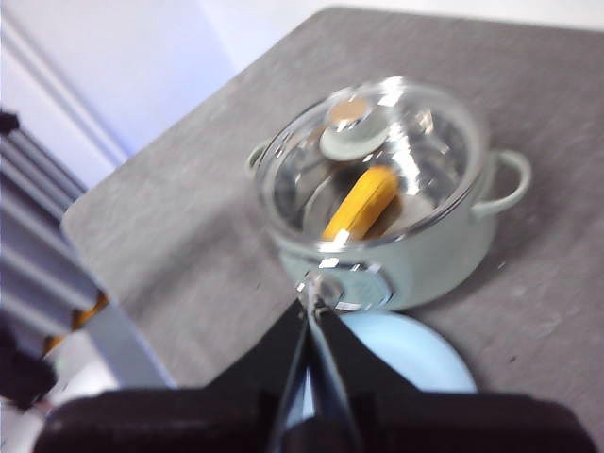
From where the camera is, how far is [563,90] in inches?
22.99

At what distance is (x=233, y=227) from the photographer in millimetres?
636

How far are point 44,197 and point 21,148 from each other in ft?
0.596

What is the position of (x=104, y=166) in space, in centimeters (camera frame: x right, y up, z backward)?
(-71.2, 20.4, -148.4)

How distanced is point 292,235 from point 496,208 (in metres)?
0.182

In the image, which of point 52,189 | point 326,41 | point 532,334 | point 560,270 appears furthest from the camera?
point 52,189

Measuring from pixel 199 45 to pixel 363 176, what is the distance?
4.002ft

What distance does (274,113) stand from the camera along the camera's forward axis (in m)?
0.799

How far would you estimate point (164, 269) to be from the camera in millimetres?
627

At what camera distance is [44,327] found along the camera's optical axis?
57.83 inches

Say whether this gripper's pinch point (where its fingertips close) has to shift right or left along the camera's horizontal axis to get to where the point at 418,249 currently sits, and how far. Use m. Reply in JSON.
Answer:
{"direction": "right", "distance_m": 0.095}

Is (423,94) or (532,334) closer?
(532,334)

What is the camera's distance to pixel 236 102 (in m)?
0.874

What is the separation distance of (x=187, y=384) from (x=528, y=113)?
0.557 metres

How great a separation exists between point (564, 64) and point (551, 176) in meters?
0.222

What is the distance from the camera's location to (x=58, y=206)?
1468 millimetres

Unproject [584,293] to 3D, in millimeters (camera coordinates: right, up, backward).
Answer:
(264, -65, -410)

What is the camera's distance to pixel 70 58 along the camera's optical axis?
1.277 meters

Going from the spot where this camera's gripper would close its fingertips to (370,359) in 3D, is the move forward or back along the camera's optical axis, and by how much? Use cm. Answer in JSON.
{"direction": "back", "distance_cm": 4.2}

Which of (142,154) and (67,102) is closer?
(142,154)

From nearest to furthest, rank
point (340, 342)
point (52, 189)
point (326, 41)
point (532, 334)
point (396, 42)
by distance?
point (340, 342), point (532, 334), point (396, 42), point (326, 41), point (52, 189)

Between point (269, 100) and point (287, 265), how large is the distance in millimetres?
494

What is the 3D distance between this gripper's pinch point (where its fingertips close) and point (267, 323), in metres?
0.390

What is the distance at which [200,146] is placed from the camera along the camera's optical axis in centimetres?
80.9

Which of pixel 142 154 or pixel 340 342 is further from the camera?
pixel 142 154

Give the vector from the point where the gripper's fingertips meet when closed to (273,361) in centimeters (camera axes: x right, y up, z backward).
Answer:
(-0.7, -0.3, 4.5)

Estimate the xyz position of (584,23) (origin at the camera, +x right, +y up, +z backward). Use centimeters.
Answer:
(41.9, 30.9, -64.7)
